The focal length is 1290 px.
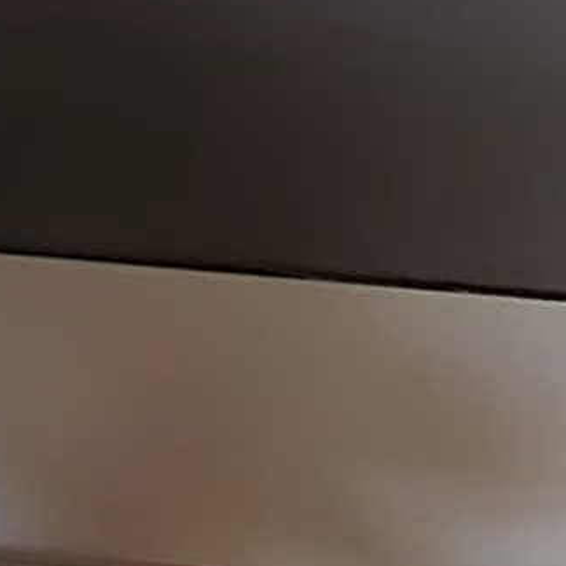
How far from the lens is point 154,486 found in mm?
1215

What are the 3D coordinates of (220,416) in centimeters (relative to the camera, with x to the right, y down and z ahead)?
(-5.8, 12.6, 122.2)

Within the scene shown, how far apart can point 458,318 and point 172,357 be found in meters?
0.284

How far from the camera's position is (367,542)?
127.1cm

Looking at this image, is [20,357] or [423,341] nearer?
[20,357]

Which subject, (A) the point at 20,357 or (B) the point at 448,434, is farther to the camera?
(B) the point at 448,434

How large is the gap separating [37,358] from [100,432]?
97 millimetres

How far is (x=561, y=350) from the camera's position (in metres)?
1.265

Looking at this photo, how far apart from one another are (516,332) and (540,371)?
4.6 centimetres

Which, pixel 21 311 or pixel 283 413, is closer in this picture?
pixel 21 311

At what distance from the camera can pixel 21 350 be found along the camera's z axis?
3.700ft

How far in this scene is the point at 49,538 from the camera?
1184 mm

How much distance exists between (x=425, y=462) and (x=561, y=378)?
159 mm

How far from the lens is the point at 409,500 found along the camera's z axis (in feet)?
4.178

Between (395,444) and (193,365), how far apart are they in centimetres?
22.0

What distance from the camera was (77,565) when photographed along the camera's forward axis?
120.5 centimetres

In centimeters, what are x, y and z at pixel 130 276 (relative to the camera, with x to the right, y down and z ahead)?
(-13.5, -0.5, 115.5)

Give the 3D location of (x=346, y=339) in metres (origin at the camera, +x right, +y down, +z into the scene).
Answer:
(0.062, 0.055, 1.243)

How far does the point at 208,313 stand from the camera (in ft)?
3.924

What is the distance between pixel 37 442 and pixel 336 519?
1.004ft

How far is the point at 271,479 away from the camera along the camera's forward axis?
124.8 cm
